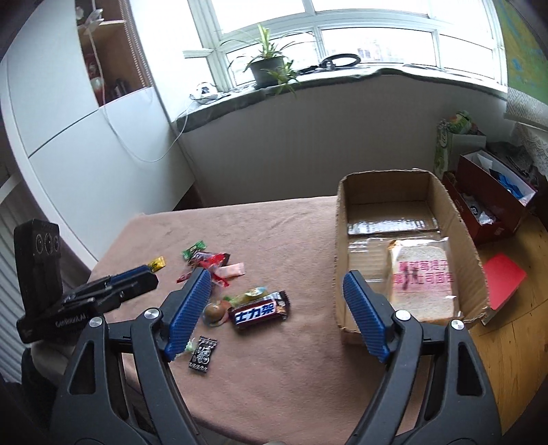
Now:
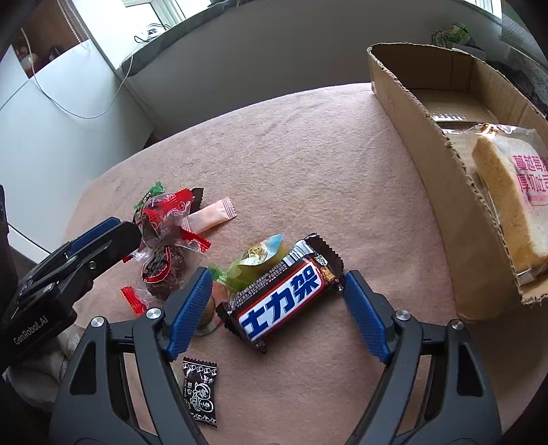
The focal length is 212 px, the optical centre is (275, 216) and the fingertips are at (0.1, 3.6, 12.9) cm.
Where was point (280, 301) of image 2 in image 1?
[254, 312]
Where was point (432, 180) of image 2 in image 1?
[342, 273]
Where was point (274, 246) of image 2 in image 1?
[261, 291]
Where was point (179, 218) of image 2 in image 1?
[215, 268]
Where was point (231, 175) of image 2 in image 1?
[246, 250]
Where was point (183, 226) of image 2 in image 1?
[216, 273]
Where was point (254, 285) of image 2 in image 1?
[246, 304]
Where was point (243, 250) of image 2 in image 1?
[245, 290]
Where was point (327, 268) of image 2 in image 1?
[282, 307]
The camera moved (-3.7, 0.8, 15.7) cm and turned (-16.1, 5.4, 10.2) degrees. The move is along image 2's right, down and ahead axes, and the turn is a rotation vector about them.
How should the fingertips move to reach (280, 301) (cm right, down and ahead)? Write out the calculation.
In image 1: (254, 312)
Lens distortion: too large to triangulate
Depth by eye ≈ 10.5 cm
Right of the camera ≈ 0.3 cm
Down from the camera ≈ 4.5 cm
Offset = (right, down, depth) - fingertips = (0.3, 4.5, 10.5) - (0.1, 3.6, 12.9) = (0.2, 0.9, -2.4) cm
Between the fingers? maybe
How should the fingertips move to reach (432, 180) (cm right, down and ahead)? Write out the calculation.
In image 1: (342, 273)
Lens distortion: too large to triangulate
Depth by eye ≈ 10.9 cm
Right of the camera ≈ 10.3 cm
Down from the camera ≈ -2.4 cm
Offset = (right, down, depth) - fingertips = (10.3, -2.4, 10.9) - (0.1, 3.6, 12.9) = (10.2, -6.0, -2.0) cm
Between the fingers? no
